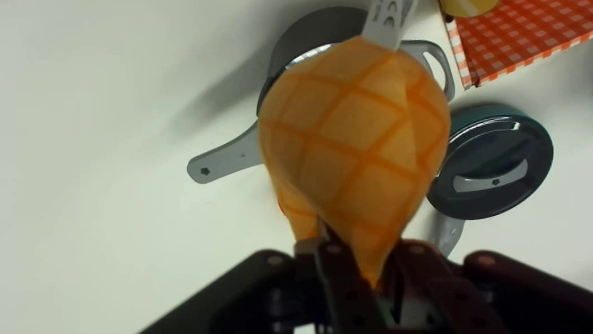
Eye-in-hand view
A string stretched from the point at (266, 13) to the dark round lid at (491, 155) would measure 0.229 meters.
In the real scene, the point at (36, 219) and the point at (588, 144) are separated by 0.558 meters, point to point.
Relative to the camera, the dark round lid at (491, 155) sits at a depth of 0.378 meters.
With the point at (582, 290) set to zero depth, the point at (36, 219) sits at 0.307 meters.
The camera is separated from the point at (378, 12) by 0.158 meters.
Between the point at (588, 144) and the point at (239, 25), the one that comes first in depth is the point at (239, 25).
A straight line from the point at (378, 12) to the point at (551, 172) would be 0.363 meters long.
Of the point at (551, 172) and the point at (266, 13), the one sitting further away is the point at (551, 172).
